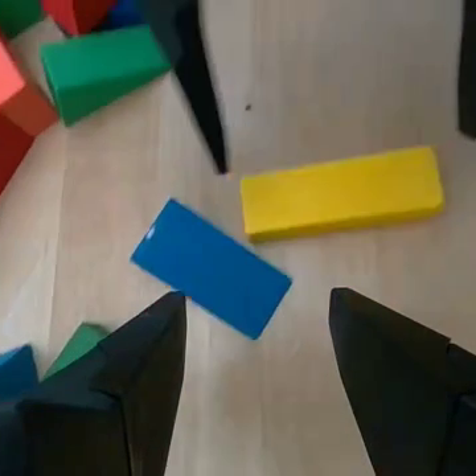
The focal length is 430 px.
1. Okay, and how long is the yellow bar near (373,191) in metres?
0.075 metres, roughly.
2. Okay, and how long is the blue block near (188,253) in metres?
0.059 metres, roughly.
3. how wide the blue block near (188,253) is in metres?
Maybe 0.028 metres.
4. the yellow bar near (373,191), width
In metres, please.
Around 0.026 metres across.
5. how far away is the blue block near (188,253) from the camera in this shot
In metres, please.
Its depth is about 0.169 metres.
6. Would you say the yellow bar near (373,191) or the green block near (99,65) is farther from the camera?
The green block, I'd say.
